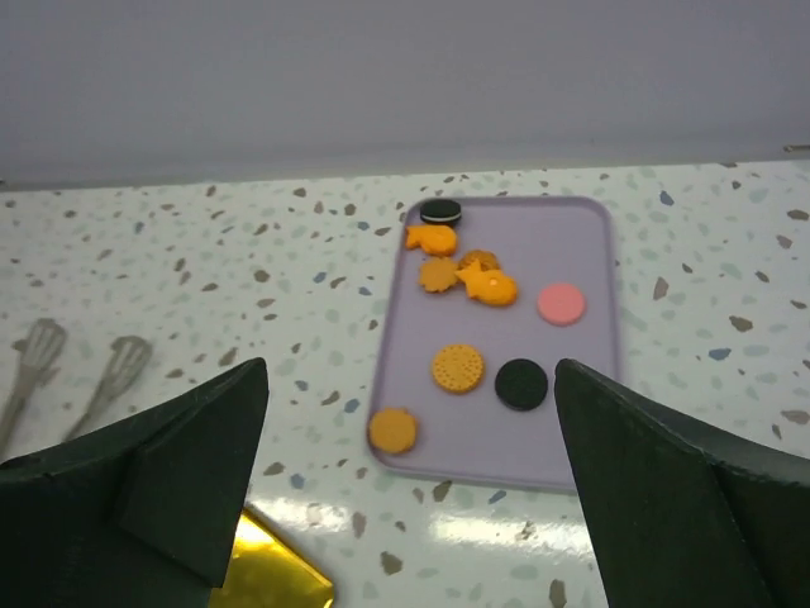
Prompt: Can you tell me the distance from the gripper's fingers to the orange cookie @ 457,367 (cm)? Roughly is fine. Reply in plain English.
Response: The distance from the fingertips to the orange cookie @ 457,367 is 31 cm.

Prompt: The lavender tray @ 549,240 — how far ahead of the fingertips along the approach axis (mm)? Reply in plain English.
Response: Counting only the direction the gripper points, the lavender tray @ 549,240 is ahead of the jaw tips by 312 mm.

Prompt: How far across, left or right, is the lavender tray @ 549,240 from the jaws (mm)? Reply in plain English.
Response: With respect to the gripper tips, the lateral displacement of the lavender tray @ 549,240 is 143 mm to the right.

